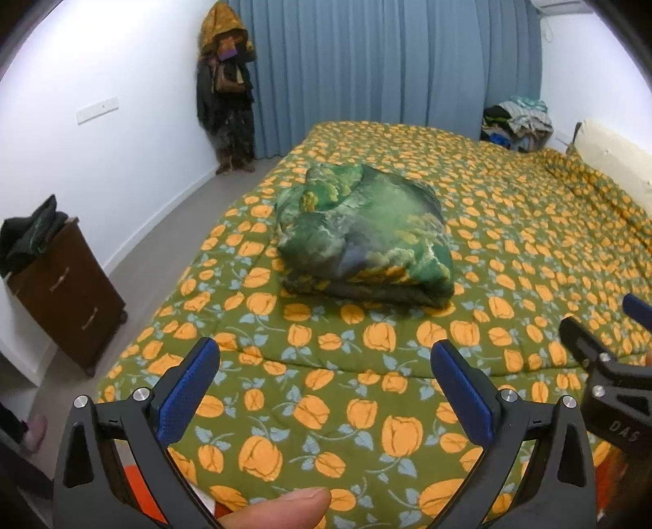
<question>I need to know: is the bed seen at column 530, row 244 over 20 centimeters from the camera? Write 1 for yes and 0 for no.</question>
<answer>1</answer>
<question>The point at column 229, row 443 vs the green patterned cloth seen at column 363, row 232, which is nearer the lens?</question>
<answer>the point at column 229, row 443</answer>
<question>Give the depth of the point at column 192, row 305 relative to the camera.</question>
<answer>28.8 centimeters</answer>
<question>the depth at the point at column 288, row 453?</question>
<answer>16.8 centimeters</answer>
